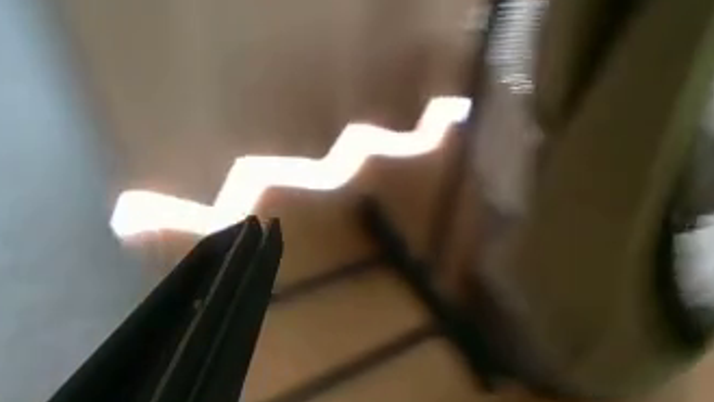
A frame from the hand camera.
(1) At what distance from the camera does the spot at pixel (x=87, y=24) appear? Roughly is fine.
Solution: approx. 0.78 m
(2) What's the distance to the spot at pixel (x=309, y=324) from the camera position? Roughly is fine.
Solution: approx. 1.06 m
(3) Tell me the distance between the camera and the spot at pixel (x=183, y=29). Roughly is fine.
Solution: approx. 0.84 m
